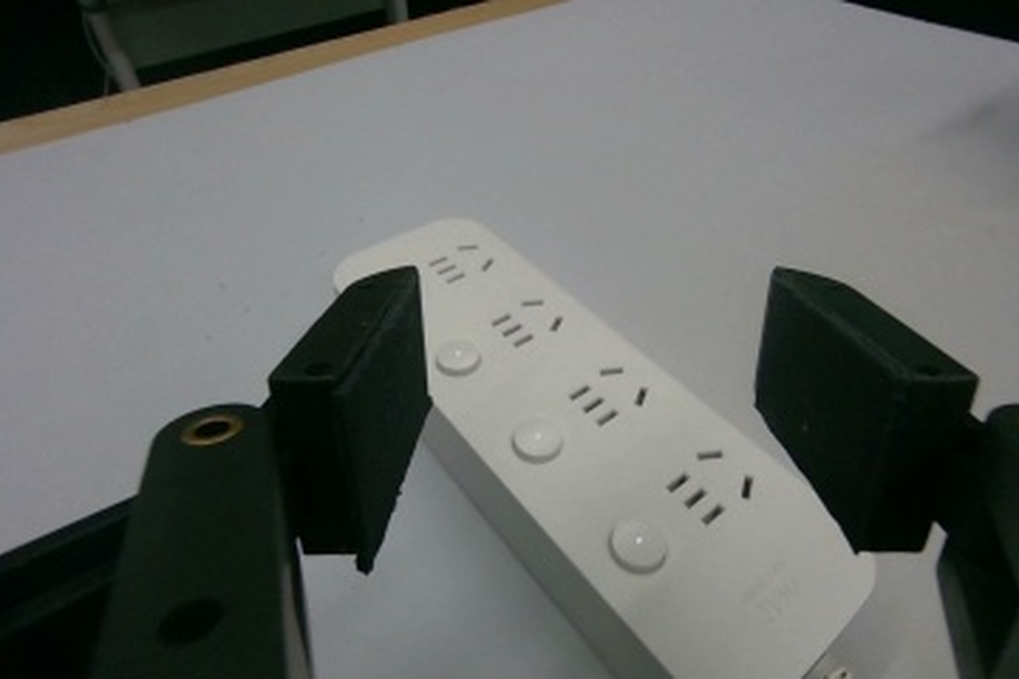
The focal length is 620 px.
A grasp on the round switch button seen at <638, 538> requires a jaw opening of about 14 millimeters.
The z-distance from the camera to the round switch button seen at <638, 538> is 160 millimeters.
